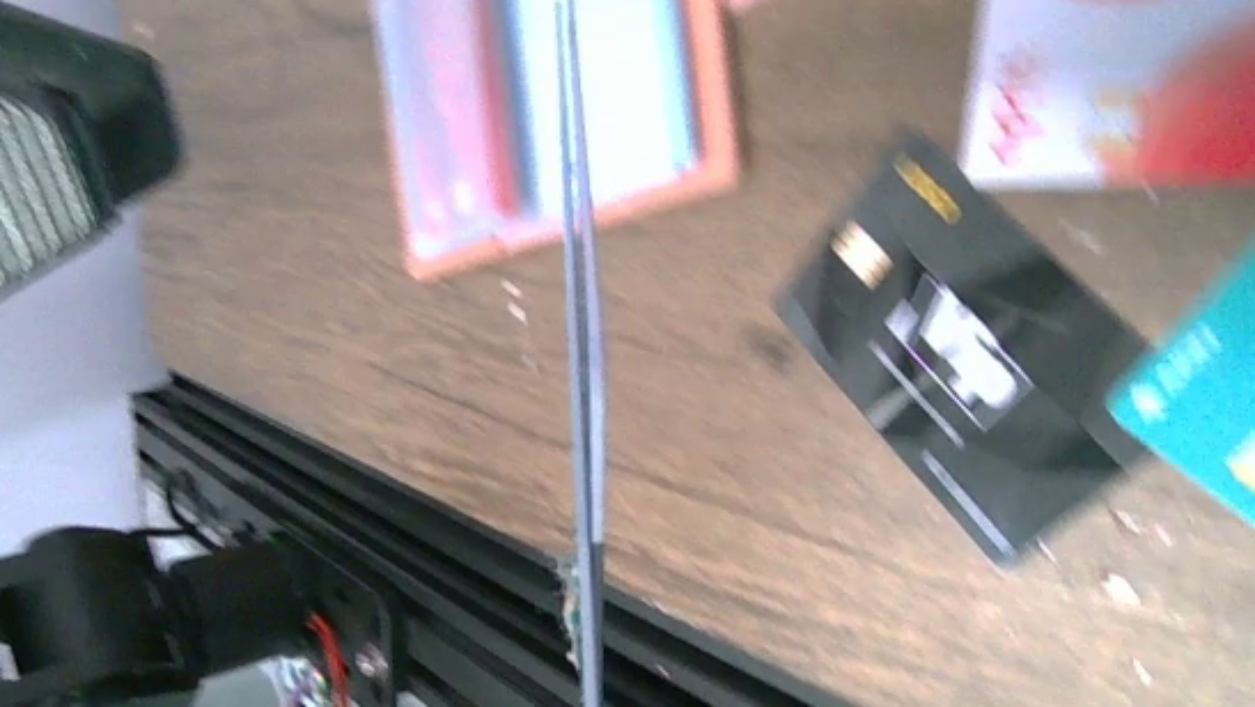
Query: Please say whether the black card at (964,343) appears left or right of the pocketed teal credit card at (1219,400) in the photo.
Result: left
Query: Would the black card at (964,343) be narrow enough for fingers opened to 0.9 in? Return a boolean.
Result: false
